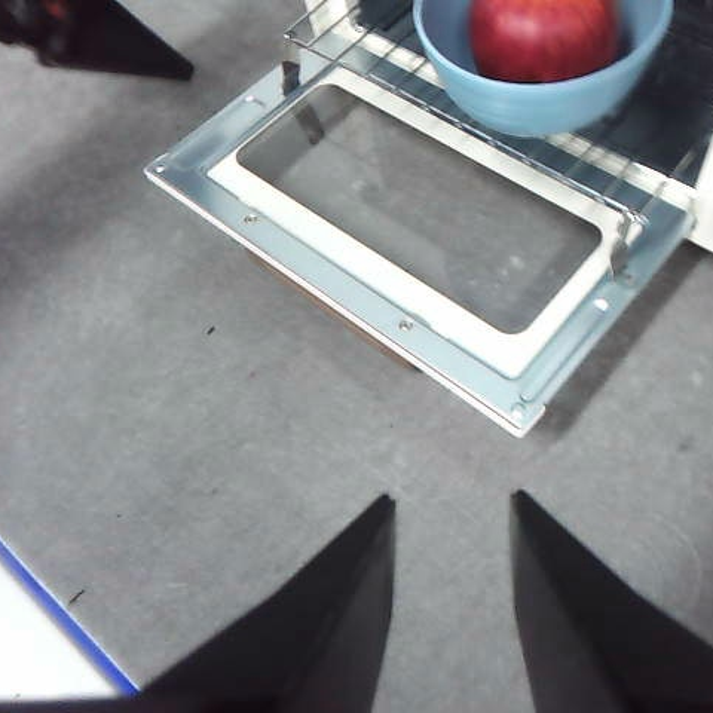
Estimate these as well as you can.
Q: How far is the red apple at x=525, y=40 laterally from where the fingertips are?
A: Maybe 1.4 inches to the right.
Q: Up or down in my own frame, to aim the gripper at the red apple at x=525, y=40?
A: For pointing at the red apple at x=525, y=40, the required vertical shift in the end effector's frame is up.
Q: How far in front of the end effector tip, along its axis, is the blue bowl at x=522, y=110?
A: About 9.0 inches along the axis.
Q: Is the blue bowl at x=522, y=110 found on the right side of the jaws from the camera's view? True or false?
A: True.
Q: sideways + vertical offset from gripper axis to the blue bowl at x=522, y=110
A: Go 1.3 inches to the right and 2.6 inches up.
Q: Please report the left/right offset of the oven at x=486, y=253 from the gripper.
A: 0.9 inches to the right.
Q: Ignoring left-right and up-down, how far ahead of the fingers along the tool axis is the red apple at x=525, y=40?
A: That'd be 9.7 inches.
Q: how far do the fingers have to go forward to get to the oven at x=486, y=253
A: 12.2 inches more.
